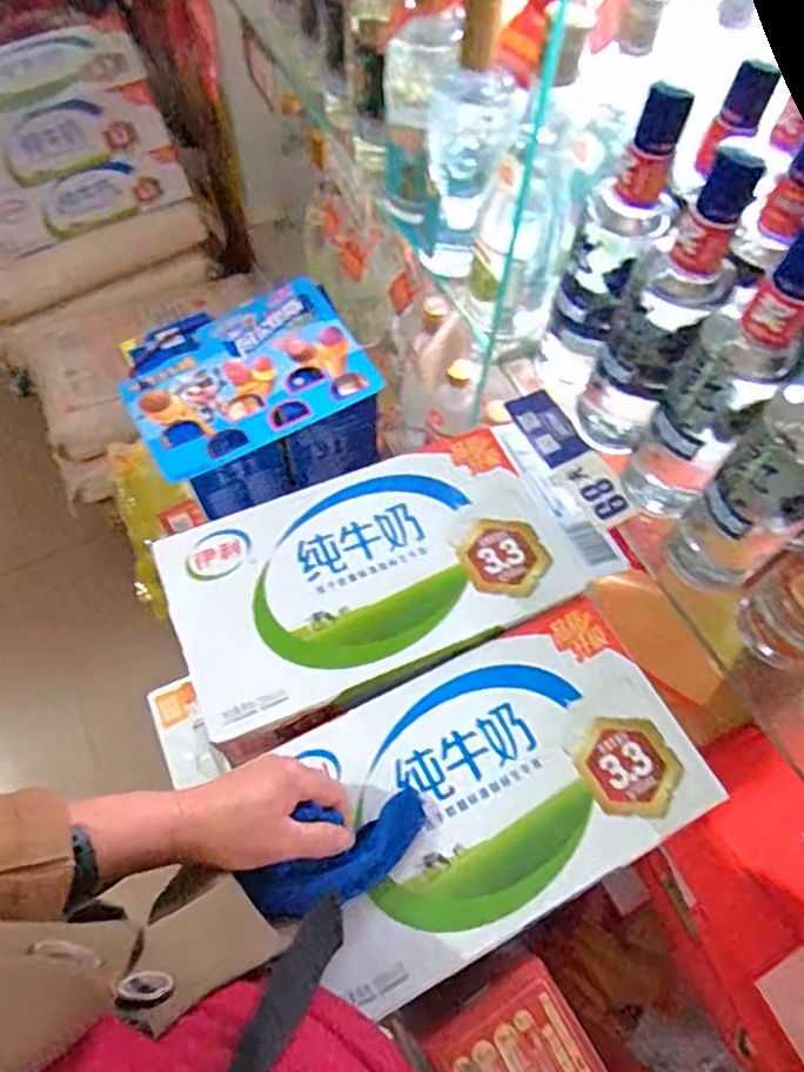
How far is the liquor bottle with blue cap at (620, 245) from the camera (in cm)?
55.9
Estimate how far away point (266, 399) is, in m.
0.93
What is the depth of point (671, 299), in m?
0.50
